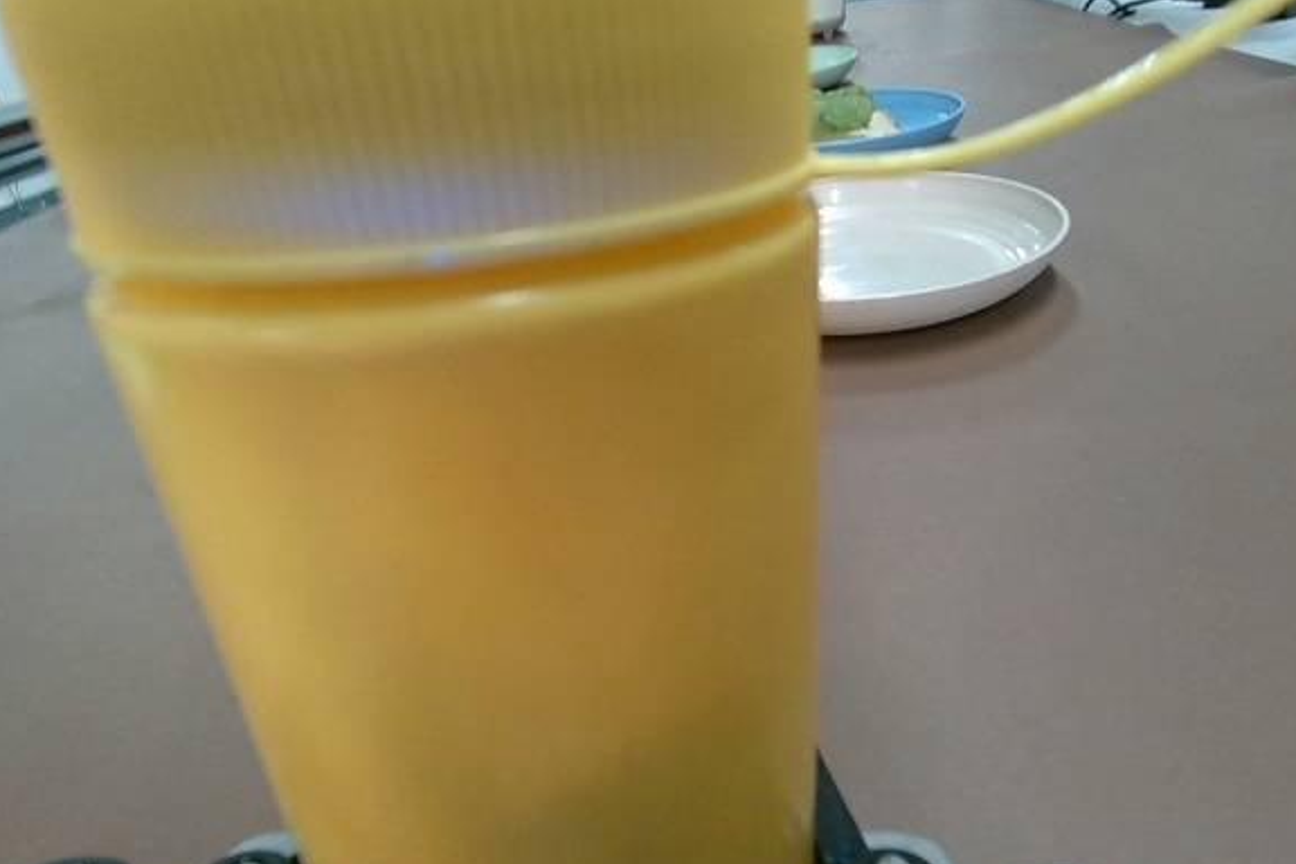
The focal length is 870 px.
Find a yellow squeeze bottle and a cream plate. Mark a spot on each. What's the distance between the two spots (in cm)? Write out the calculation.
Yellow squeeze bottle: pixel (442, 219), depth ≈ 6.6 cm
Cream plate: pixel (923, 248), depth ≈ 45.1 cm
Offset across the image ≈ 17.2 cm
Depth offset = 45.1 - 6.6 = 38.5 cm
Total distance = sqrt(offset across the image^2 + depth offset^2) = sqrt(17.2^2 + 38.5^2) = 42.2 cm
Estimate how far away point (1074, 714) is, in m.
0.198
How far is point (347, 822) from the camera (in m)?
0.088
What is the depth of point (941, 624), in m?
0.228
